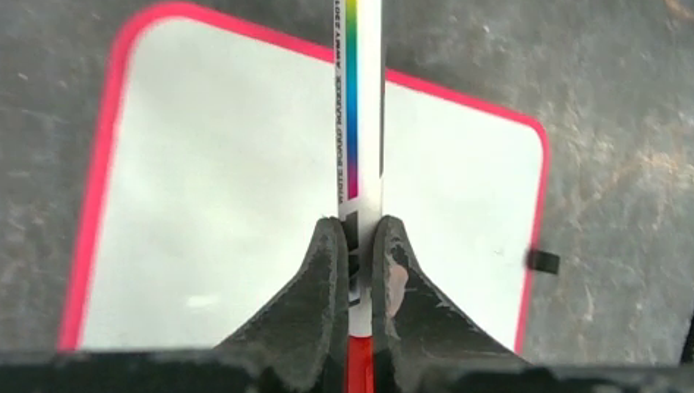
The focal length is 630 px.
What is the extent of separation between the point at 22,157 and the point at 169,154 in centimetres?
24.7

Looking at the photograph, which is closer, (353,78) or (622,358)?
(353,78)

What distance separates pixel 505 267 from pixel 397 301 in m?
0.303

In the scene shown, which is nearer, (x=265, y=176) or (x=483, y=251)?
(x=265, y=176)

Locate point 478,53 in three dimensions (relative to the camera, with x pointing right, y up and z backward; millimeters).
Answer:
(90, 98, -425)

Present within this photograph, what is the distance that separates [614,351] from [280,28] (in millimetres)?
315

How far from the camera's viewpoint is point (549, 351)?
1.411ft

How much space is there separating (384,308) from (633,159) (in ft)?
1.269

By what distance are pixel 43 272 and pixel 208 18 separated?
26.7 cm

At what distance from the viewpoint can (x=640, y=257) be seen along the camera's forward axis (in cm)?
42.8

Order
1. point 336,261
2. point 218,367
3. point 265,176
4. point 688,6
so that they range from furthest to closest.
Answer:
1. point 688,6
2. point 265,176
3. point 336,261
4. point 218,367

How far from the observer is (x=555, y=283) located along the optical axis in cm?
42.9

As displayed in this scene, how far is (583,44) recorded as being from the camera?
42.5 centimetres

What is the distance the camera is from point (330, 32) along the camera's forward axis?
425 mm

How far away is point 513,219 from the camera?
38.2cm

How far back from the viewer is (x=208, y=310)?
9.50 inches

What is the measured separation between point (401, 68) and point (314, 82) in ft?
0.545

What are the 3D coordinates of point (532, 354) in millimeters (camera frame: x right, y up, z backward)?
(125, -106, -430)

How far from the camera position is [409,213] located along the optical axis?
0.312 m

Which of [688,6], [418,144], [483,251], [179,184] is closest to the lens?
[179,184]

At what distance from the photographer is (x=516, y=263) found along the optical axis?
0.389 metres

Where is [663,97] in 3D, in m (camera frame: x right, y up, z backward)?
(0.220, 0.069, -0.426)

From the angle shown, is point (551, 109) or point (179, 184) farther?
point (551, 109)
